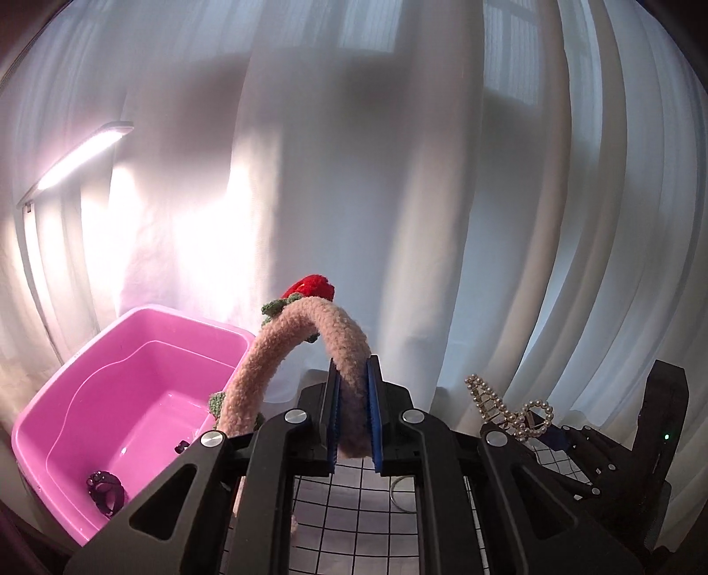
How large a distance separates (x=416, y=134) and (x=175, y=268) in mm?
402

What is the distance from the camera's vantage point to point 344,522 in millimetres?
288

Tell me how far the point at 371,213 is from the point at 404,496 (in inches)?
16.72

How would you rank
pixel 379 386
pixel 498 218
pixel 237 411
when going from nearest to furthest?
pixel 379 386, pixel 237 411, pixel 498 218

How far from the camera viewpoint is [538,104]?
0.205 metres

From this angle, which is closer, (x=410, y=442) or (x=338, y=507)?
(x=410, y=442)

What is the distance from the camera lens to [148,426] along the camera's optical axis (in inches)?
13.06

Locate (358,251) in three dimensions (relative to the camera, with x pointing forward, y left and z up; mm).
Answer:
(370, -6, 61)

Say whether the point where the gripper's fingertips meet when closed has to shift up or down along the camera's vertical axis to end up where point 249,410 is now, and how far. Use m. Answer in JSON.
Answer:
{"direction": "down", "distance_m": 0.028}

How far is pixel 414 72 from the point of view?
0.227 meters

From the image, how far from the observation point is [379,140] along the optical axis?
30.0 cm

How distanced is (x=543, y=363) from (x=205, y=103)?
602 millimetres

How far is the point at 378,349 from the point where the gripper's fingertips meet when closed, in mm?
280

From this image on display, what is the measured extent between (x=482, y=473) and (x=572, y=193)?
1.310ft

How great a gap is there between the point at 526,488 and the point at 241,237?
0.317 m

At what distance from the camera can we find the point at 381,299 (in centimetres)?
38.3

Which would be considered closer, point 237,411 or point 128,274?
point 237,411

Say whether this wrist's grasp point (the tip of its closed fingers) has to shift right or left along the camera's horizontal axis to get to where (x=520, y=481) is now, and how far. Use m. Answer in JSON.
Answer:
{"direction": "right", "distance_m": 0.043}

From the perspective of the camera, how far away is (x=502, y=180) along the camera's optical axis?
285 millimetres

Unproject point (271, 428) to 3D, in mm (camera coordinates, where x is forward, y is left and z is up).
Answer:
(72, 25, -39)

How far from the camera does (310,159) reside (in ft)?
0.870

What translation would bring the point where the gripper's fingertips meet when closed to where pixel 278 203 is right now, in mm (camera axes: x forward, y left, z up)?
(128, 77, 129)

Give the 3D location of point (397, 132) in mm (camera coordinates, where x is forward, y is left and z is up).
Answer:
(288, -53, 201)

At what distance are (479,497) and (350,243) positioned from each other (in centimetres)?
34.0

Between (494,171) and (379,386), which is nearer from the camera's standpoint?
(379,386)

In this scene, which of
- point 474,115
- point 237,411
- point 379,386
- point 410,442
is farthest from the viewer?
point 474,115

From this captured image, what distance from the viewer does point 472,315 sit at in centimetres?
39.5
